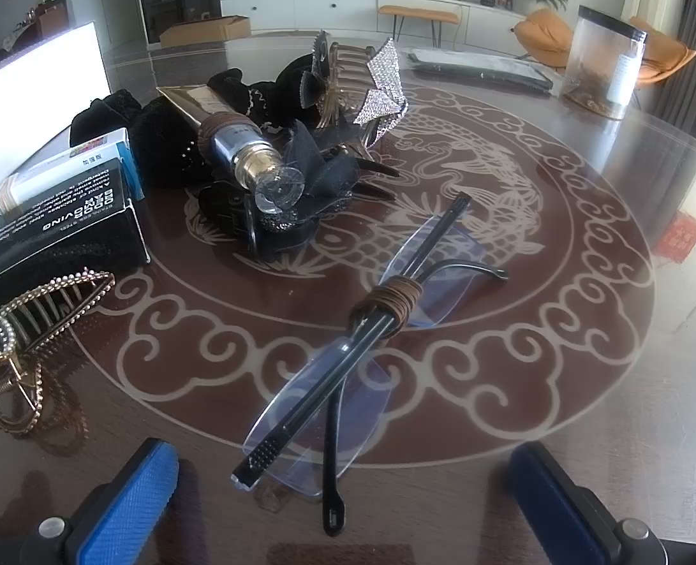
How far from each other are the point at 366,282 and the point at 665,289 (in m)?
0.17

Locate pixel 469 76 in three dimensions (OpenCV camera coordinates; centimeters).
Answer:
(13.0, -22.7, 37.0)

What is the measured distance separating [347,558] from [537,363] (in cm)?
9.7

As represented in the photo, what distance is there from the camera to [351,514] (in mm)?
99

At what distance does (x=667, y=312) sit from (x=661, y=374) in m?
0.04

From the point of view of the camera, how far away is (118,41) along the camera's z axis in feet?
9.56

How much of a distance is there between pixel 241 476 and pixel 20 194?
18.6cm

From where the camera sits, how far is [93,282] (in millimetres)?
142

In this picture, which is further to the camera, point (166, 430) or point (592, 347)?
point (592, 347)

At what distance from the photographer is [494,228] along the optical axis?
18.8cm

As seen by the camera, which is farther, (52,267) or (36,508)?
(52,267)

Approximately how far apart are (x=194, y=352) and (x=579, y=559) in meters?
0.14

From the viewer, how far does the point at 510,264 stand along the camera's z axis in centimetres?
17.0

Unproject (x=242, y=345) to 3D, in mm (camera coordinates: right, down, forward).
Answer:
(-38, 23, 139)

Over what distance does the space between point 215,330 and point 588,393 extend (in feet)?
0.48

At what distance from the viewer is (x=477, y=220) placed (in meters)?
0.19

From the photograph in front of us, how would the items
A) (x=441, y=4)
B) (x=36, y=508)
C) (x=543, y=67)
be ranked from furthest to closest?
(x=441, y=4) → (x=543, y=67) → (x=36, y=508)

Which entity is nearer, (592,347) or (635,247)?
(592,347)

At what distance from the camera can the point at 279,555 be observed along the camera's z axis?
0.295 feet

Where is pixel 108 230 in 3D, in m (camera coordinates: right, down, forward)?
(-0.098, -0.024, 0.139)

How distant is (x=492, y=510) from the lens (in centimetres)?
9.9

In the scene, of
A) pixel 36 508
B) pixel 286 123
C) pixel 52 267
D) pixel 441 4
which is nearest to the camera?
pixel 36 508

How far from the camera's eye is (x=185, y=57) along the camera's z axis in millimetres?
449
